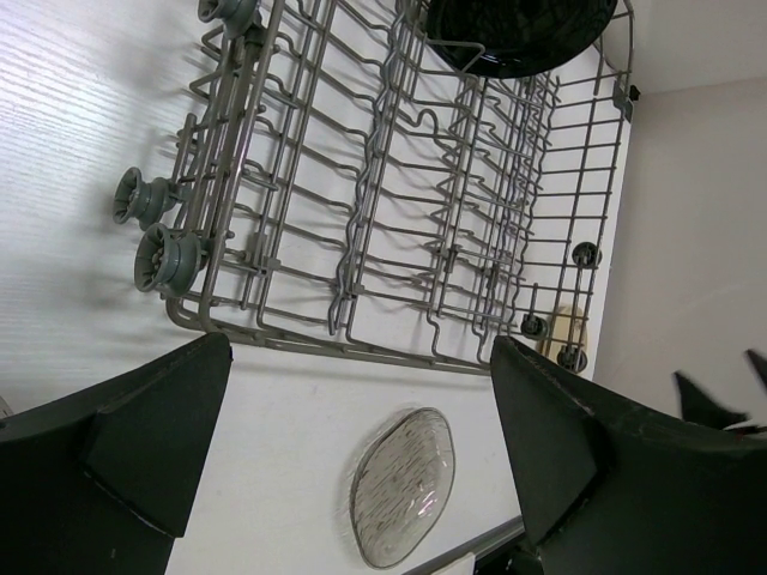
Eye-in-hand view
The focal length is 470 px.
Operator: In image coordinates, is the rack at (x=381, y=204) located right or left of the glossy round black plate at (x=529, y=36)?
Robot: Left
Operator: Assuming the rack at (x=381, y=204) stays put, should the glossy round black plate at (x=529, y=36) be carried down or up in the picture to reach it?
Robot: Down
